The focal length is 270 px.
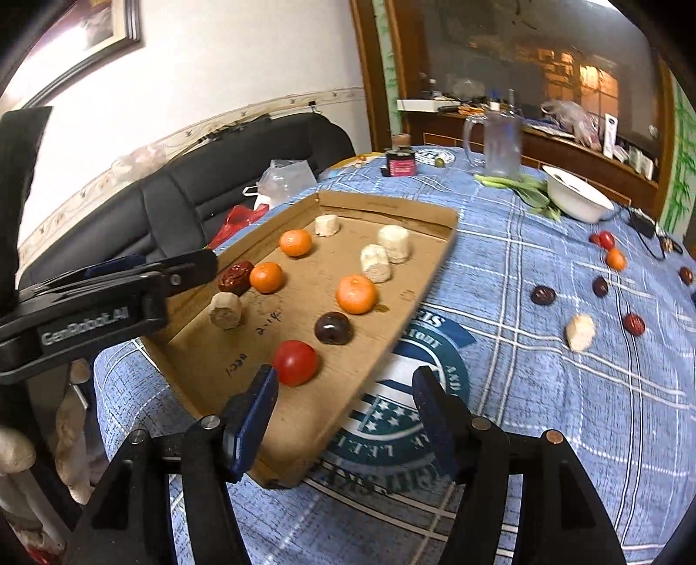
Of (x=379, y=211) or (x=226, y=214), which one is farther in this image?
(x=226, y=214)

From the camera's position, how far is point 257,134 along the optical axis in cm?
101.9

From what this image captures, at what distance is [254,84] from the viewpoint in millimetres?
984

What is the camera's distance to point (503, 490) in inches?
1.78

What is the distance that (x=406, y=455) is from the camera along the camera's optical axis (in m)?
0.139

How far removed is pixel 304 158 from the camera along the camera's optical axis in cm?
115.0

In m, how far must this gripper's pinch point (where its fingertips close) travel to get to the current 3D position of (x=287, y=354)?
0.059

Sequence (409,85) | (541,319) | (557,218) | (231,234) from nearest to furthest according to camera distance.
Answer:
1. (541,319)
2. (557,218)
3. (231,234)
4. (409,85)

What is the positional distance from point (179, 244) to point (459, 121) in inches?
49.59

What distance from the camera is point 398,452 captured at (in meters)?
0.141

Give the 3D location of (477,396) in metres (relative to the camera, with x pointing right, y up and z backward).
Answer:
(0.092, -0.066, -0.159)

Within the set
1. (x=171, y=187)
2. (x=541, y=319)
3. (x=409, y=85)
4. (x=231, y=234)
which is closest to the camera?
(x=541, y=319)

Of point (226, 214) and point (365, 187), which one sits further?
point (226, 214)

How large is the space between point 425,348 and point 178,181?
111.4cm

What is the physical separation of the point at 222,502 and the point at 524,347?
0.219m

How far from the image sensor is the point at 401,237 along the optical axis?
0.253 metres

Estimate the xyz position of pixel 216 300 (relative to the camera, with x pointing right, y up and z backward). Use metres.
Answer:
(-0.112, 0.000, -0.217)

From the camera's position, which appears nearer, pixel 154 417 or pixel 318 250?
pixel 154 417

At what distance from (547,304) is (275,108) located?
149.3cm

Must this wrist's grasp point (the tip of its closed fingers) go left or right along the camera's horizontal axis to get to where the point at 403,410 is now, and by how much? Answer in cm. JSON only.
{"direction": "right", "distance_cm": 3.8}

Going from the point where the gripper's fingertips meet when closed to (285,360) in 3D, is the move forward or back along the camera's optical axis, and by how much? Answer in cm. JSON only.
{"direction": "forward", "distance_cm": 4.3}

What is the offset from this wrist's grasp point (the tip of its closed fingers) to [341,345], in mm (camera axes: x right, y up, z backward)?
(-3, 1, -76)

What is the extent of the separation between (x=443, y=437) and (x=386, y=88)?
1.685 metres

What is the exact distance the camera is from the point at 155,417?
0.160 m

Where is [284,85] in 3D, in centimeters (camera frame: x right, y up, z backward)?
(-32.3, 117.1, -108.1)

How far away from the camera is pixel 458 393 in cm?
16.4

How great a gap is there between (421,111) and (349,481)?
136.4cm
